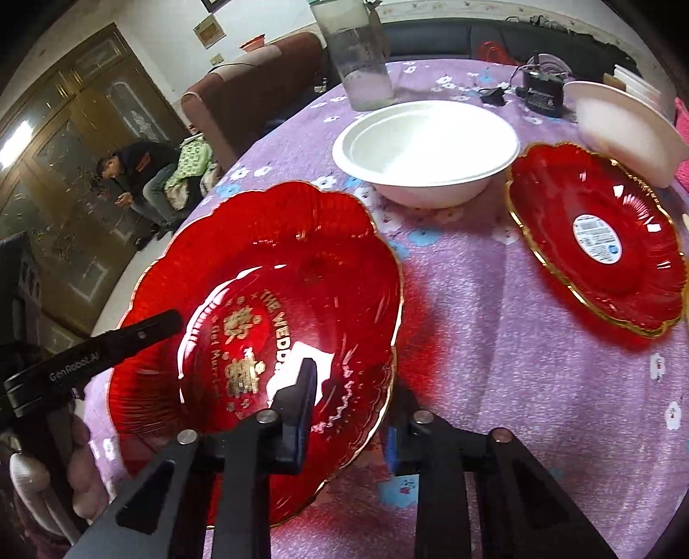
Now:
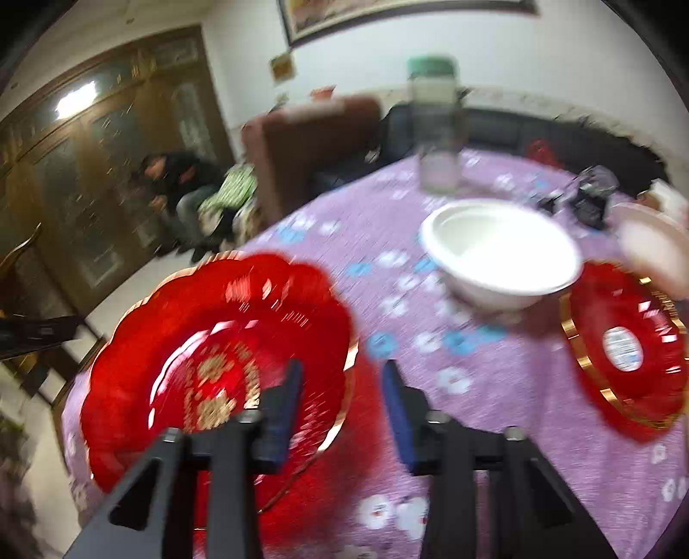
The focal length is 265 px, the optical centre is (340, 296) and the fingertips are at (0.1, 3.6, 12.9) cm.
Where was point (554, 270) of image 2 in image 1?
[489, 153]
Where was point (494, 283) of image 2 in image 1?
[413, 183]
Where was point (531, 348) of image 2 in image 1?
[475, 245]
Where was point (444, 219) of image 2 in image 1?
[360, 131]
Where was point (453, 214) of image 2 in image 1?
[371, 124]
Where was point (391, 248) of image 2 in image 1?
[322, 173]
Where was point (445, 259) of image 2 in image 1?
[361, 171]
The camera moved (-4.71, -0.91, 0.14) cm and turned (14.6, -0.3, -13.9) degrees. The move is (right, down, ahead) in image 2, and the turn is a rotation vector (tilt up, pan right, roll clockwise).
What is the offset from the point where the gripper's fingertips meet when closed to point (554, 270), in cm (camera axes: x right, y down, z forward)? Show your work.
Same point in image 1: (489, 153)
Lens distortion: too large to triangulate
Depth by eye ≈ 15.5 cm
Right of the camera ≈ 16.7 cm
Down from the camera ≈ -2.1 cm
From the fingertips = (right, down, depth) − fingertips = (16.7, -2.1, 15.5) − (0.1, 3.6, 12.9) = (16.6, -5.7, 2.6) cm
Would closing now pinch that exact spot? no
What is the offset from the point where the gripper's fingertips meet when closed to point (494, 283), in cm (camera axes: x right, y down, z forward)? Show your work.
Same point in image 1: (413, 183)
Lens distortion: too large to triangulate
Depth by eye ≈ 14.3 cm
Right of the camera ≈ 9.4 cm
Down from the camera ≈ -0.8 cm
From the fingertips = (right, down, depth) − fingertips = (9.4, -0.8, 14.3) − (0.1, 3.6, 12.9) = (9.3, -4.4, 1.4) cm
Would closing now pinch that exact spot? no
